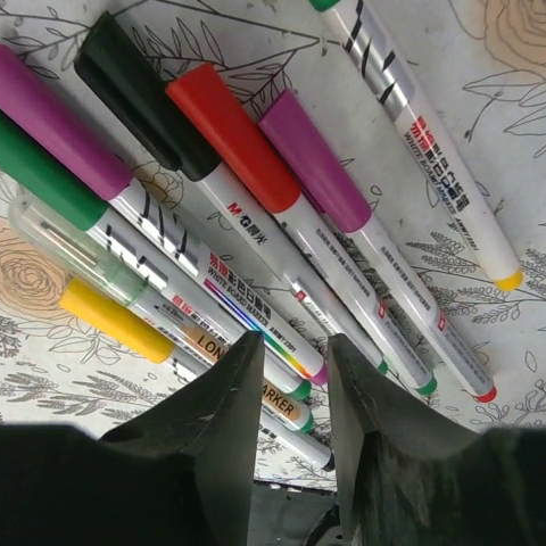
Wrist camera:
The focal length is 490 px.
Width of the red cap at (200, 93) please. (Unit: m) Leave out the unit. 0.011
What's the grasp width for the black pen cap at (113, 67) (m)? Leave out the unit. 0.013
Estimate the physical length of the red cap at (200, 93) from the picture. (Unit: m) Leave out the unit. 0.040
